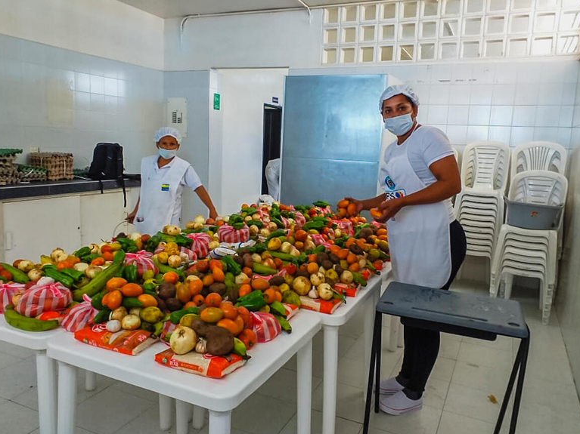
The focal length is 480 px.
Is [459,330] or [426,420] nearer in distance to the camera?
[459,330]

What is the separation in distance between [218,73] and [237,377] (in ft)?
17.6

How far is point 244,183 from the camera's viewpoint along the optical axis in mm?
7011

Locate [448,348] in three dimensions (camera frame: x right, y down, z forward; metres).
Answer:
(1.09, 0.90, 3.28)

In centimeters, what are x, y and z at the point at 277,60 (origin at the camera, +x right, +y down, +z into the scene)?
(-14, -184, 553)

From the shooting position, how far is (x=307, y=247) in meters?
2.30

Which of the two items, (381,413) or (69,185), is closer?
(381,413)

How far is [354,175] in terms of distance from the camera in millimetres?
4523

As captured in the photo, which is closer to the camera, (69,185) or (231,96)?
(69,185)

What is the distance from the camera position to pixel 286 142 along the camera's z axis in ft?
15.8

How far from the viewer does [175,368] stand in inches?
48.2

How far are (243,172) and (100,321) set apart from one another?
222 inches

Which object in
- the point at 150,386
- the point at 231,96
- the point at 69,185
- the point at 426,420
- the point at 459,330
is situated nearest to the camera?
the point at 150,386

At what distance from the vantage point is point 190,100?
19.8 ft

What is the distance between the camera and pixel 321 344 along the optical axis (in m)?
3.26

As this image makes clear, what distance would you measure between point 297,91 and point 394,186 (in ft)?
8.48

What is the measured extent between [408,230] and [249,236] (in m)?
0.84

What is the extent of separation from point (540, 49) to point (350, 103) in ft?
6.22

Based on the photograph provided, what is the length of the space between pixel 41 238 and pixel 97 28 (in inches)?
97.5

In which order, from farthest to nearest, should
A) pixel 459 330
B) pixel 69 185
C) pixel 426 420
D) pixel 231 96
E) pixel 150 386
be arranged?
pixel 231 96 → pixel 69 185 → pixel 426 420 → pixel 459 330 → pixel 150 386

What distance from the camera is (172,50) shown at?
6.08 metres

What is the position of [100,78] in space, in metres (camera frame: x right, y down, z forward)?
(-2.10, -1.53, 5.23)

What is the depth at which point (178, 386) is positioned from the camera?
1.15 meters
